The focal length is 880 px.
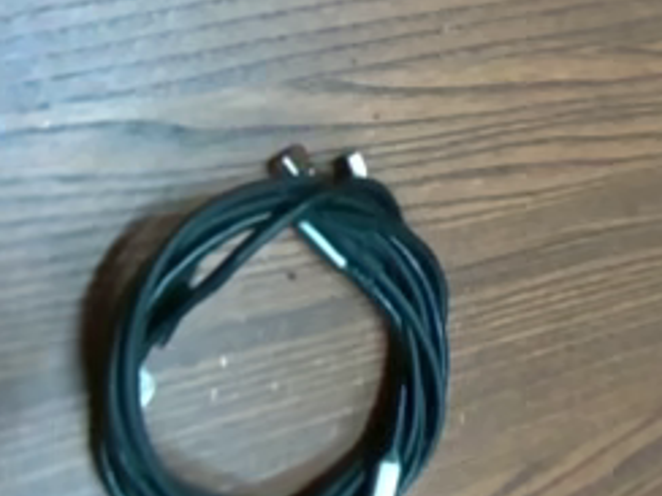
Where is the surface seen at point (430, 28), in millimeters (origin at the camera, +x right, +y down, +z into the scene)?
(36, -77, 317)

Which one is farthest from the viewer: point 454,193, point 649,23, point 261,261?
point 649,23

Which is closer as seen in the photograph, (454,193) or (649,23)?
(454,193)

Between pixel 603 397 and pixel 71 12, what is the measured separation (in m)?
0.249

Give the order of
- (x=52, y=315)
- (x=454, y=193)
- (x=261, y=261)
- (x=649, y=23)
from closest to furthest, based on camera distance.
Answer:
(x=52, y=315) < (x=261, y=261) < (x=454, y=193) < (x=649, y=23)

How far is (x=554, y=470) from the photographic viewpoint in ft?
1.192

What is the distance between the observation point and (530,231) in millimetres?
345

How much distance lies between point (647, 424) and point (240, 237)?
0.216 m

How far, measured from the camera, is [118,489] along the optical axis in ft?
0.911

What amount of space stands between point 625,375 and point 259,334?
17.1 cm

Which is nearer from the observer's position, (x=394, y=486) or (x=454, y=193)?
(x=394, y=486)

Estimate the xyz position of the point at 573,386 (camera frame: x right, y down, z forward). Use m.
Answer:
(0.103, 0.059, 0.363)

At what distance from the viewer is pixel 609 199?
36.0 cm

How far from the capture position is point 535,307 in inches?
13.78

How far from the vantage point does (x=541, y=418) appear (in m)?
0.357

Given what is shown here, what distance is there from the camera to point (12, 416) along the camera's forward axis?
0.902ft

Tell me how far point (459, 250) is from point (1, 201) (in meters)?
0.151

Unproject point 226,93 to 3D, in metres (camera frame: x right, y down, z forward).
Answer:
(-0.030, -0.047, 0.291)

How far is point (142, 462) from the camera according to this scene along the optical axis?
273 millimetres

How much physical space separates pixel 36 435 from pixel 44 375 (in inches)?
0.70

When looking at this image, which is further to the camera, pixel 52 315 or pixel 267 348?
pixel 267 348

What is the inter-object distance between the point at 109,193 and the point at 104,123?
0.80 inches

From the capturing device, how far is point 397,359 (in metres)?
0.324
